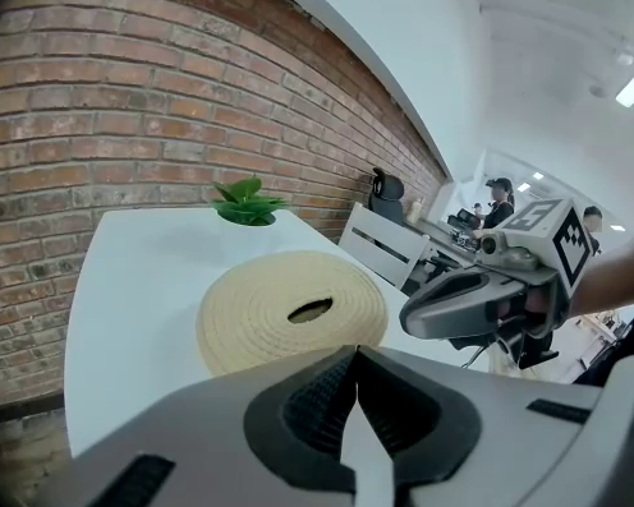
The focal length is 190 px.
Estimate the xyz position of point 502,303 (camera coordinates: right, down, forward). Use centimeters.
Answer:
(14.3, 4.1, 10.7)

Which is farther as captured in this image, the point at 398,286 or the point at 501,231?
the point at 398,286

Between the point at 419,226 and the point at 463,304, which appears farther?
the point at 419,226

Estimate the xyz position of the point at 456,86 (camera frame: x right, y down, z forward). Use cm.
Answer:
(97.9, -127.1, 91.4)

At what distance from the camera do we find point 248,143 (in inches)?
22.82

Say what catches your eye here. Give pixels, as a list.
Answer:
- brick wall (96, 88)

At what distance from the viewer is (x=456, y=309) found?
0.12m

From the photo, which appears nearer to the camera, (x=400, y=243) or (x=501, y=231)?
(x=501, y=231)

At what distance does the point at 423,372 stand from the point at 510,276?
13.4 centimetres

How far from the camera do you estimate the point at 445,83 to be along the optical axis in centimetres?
82.1

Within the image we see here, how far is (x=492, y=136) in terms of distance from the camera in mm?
1700

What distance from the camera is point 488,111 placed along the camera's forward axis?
1.64 metres

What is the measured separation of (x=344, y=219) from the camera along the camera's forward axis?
114.6 centimetres

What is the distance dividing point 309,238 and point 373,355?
527 millimetres

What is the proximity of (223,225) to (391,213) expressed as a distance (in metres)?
0.97

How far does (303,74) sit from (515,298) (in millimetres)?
822

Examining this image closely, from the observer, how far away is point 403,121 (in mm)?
1005

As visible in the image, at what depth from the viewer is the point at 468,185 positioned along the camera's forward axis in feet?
8.06
